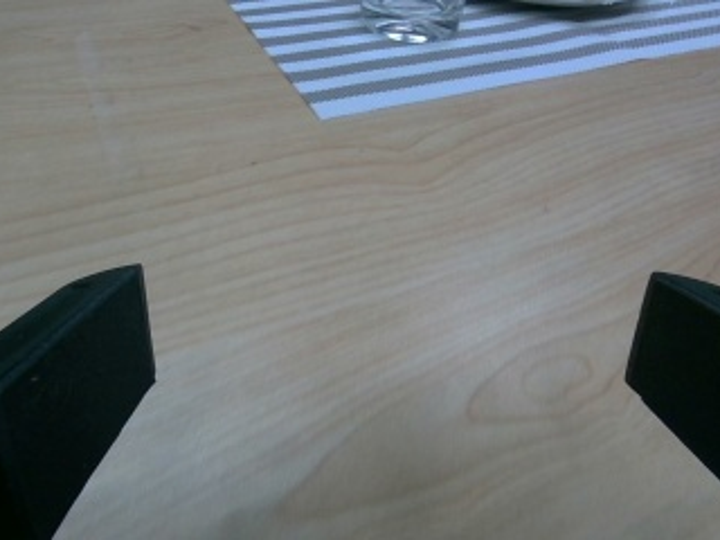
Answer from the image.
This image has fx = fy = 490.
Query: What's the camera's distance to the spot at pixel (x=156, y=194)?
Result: 19.0 cm.
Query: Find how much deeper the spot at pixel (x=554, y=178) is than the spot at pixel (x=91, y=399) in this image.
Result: 14.8 cm.
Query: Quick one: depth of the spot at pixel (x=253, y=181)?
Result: 20.0 cm.
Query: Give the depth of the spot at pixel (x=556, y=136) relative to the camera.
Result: 24.1 cm.
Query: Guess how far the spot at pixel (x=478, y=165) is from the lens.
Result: 22.0 cm.
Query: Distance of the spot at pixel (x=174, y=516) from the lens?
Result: 11.5 cm.
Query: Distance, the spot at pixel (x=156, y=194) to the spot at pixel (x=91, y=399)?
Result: 13.6 cm.
